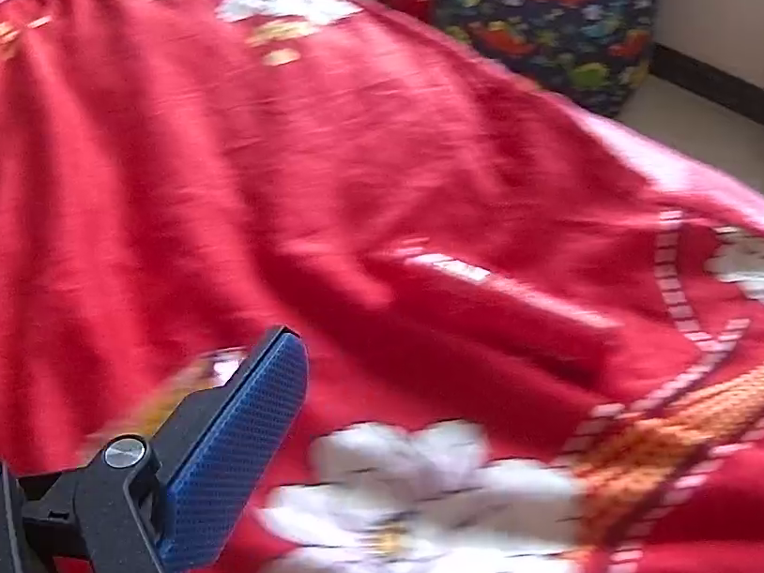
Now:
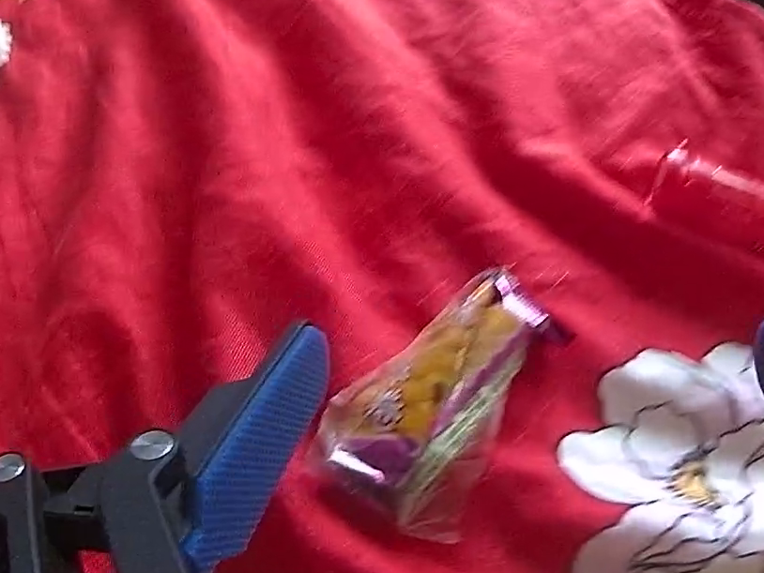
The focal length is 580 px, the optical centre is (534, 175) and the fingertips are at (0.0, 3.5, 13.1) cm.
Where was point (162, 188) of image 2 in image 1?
[21, 278]
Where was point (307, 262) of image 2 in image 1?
[94, 339]
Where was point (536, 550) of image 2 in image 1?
[233, 570]
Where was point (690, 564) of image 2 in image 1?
out of view
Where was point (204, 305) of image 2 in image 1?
[26, 366]
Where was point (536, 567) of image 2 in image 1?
out of view
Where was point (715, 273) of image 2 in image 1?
[439, 357]
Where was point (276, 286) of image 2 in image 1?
[73, 356]
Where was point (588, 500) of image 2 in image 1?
[270, 535]
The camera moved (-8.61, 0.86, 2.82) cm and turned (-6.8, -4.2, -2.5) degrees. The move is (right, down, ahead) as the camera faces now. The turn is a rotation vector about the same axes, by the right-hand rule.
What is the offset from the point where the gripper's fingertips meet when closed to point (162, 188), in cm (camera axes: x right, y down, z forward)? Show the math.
In image 1: (21, 278)
Lens distortion: too large to triangulate
Estimated depth: about 15.6 cm
Right of the camera: about -11.8 cm
Down from the camera: about 0.4 cm
From the fingertips = (right, down, depth) - fingertips = (-11.8, 0.4, 15.6) - (0.0, 3.5, 13.1) = (-11.8, -3.1, 2.5) cm
Is that point where the fingertips would close? no
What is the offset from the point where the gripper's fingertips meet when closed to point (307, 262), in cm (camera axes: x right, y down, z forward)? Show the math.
In image 1: (94, 339)
Lens distortion: too large to triangulate
Estimated depth: about 14.3 cm
Right of the camera: about -6.0 cm
Down from the camera: about 2.3 cm
From the fingertips = (right, down, depth) - fingertips = (-6.0, 2.3, 14.3) - (0.0, 3.5, 13.1) = (-6.0, -1.2, 1.2) cm
Is that point where the fingertips would close? no
